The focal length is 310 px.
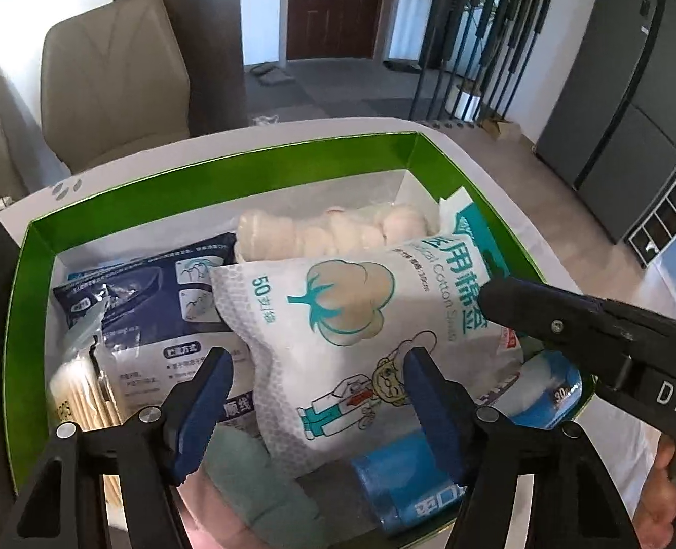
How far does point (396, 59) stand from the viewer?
8.274 ft

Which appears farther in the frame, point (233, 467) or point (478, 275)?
point (478, 275)

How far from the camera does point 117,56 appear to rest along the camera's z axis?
53.7 centimetres

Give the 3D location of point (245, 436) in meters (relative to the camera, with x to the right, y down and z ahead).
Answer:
(-0.035, 0.062, 0.105)

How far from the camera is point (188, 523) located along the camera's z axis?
80mm

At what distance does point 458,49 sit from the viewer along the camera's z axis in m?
1.460

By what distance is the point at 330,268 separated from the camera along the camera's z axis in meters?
0.124

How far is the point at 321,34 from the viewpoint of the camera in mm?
2137

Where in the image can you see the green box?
(32,289)

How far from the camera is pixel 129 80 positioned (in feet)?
1.959

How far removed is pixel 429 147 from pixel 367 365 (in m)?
0.157

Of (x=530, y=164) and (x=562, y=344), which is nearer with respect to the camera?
(x=562, y=344)

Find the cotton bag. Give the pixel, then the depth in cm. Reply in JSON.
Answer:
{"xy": [345, 330], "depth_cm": 11.3}

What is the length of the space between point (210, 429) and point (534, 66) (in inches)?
100.61

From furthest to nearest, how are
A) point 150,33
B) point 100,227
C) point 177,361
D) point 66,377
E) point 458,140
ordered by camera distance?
point 458,140 → point 150,33 → point 100,227 → point 177,361 → point 66,377

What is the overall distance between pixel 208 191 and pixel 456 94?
2221mm

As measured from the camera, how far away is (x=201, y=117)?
0.912 meters

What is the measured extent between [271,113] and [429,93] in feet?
3.654

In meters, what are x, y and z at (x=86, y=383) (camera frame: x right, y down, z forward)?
(-0.091, 0.041, 0.081)
